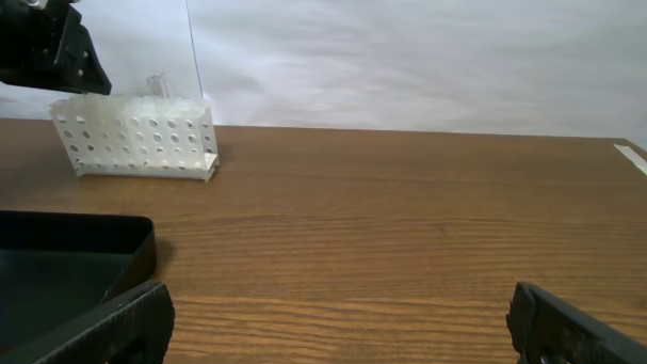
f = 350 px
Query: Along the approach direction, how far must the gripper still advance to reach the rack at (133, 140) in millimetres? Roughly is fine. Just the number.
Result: 336
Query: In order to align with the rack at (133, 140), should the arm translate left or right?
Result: left
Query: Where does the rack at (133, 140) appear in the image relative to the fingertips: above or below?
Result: above
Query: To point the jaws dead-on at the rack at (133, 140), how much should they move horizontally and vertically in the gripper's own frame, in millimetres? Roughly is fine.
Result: 263 left and 71 down
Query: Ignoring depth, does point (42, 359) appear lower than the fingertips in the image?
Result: yes
